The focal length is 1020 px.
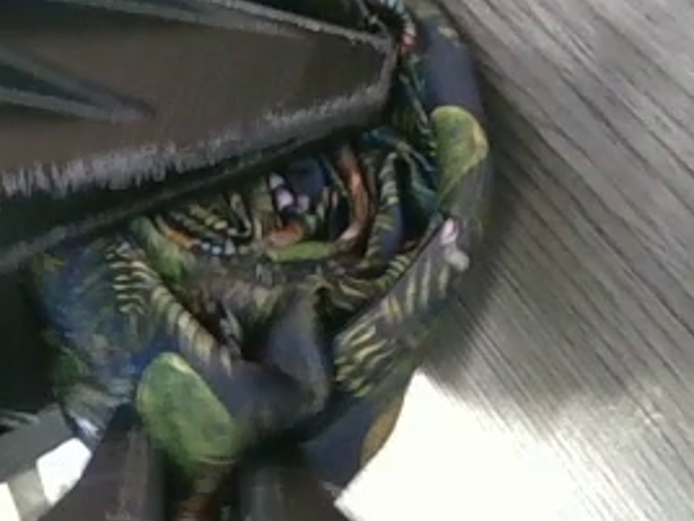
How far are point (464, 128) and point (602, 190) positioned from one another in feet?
0.063

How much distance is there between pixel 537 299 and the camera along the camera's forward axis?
0.146 m

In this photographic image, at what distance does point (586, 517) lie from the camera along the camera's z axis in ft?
0.500

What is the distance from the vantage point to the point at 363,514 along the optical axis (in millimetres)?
241

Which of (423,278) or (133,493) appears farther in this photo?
(423,278)

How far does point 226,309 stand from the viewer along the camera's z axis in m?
0.126

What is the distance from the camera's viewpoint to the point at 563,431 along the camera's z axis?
15.1 cm

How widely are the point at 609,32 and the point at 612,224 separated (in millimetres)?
23

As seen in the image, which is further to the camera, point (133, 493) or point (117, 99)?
point (117, 99)

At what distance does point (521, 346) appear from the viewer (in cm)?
15.4

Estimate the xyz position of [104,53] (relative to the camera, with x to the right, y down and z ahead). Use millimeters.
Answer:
(-34, -29, 141)

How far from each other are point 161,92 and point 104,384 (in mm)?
40

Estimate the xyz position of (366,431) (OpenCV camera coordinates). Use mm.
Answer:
(2, 22, 130)

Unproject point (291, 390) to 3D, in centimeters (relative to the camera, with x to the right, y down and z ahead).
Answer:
(-0.7, 1.5, 12.0)

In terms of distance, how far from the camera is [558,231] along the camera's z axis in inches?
5.40

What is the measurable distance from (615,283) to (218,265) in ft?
0.162

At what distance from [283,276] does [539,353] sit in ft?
0.141

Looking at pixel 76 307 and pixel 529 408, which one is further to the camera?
pixel 529 408

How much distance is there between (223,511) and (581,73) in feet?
0.221

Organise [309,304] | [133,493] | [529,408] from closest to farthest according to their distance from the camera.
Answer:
1. [133,493]
2. [309,304]
3. [529,408]

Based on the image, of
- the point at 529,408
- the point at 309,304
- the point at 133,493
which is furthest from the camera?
the point at 529,408

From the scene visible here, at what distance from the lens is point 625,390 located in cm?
13.4

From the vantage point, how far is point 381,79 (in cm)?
14.1
